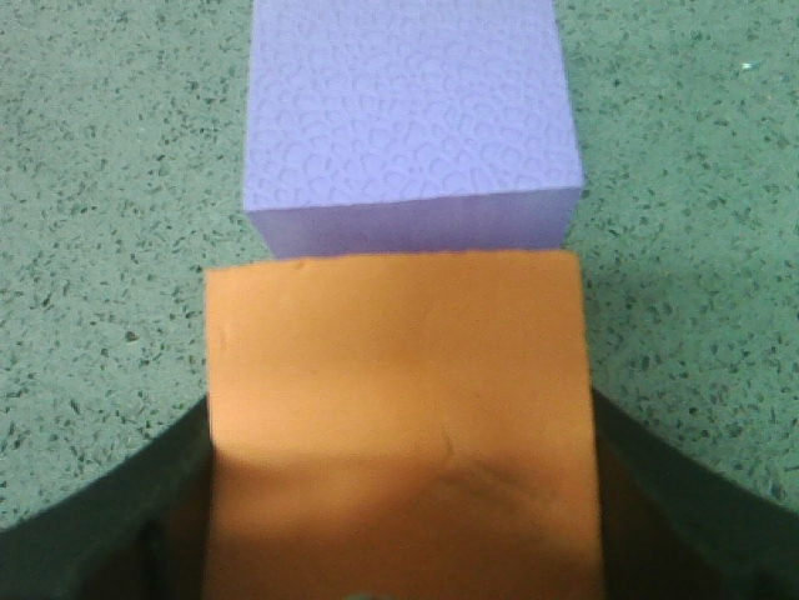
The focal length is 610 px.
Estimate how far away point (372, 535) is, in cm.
8.5
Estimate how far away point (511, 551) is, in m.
0.085
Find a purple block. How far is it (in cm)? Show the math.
Pixel: (412, 125)
Edges: (247, 128), (573, 128)
Size in the image = 573 - 247 = 326 px
Physical size: about 6.0 cm
Depth = focal length * physical size / size in the image = 610 * 6.0 / 326 = 11.2 cm
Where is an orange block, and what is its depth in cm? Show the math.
Pixel: (401, 396)
Edges: (211, 425), (592, 425)
Size in the image = 592 - 211 = 381 px
Physical size: about 5.5 cm
Depth = focal length * physical size / size in the image = 610 * 5.5 / 381 = 8.8 cm
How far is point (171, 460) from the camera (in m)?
0.084
